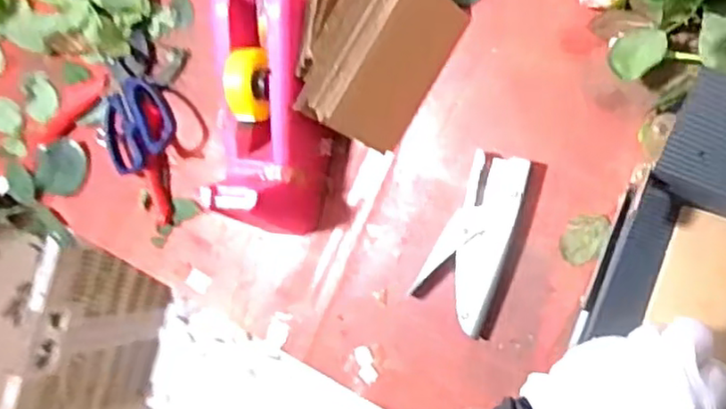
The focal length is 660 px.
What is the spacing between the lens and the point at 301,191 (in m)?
0.584

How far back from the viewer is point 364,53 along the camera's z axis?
0.534 metres

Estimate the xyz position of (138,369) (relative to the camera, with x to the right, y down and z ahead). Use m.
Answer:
(-0.452, 0.341, 1.490)

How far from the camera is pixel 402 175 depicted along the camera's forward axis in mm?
586

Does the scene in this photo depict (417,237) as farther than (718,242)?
Yes

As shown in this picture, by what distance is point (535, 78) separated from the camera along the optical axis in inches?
21.75

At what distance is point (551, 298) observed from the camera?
543 millimetres

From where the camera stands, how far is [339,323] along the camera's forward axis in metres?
0.599

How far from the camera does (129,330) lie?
145.8cm

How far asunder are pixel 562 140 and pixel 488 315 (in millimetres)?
162

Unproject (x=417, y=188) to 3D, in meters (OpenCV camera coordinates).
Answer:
(0.050, -0.014, 0.584)

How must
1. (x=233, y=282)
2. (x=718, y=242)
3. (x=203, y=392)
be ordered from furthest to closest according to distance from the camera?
(x=203, y=392), (x=233, y=282), (x=718, y=242)

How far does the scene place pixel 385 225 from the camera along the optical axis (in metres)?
0.589

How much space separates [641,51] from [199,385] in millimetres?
1232

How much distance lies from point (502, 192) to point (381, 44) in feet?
0.508

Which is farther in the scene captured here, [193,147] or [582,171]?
[193,147]

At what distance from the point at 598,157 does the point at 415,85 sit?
0.168 m

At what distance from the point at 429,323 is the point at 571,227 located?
5.81 inches

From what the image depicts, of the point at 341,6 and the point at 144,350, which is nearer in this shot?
the point at 341,6

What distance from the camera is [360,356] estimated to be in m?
0.591

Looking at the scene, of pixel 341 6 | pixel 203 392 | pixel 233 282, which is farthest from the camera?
pixel 203 392

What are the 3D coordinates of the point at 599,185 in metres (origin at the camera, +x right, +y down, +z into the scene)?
(0.200, -0.016, 0.537)

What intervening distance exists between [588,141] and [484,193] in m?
0.099
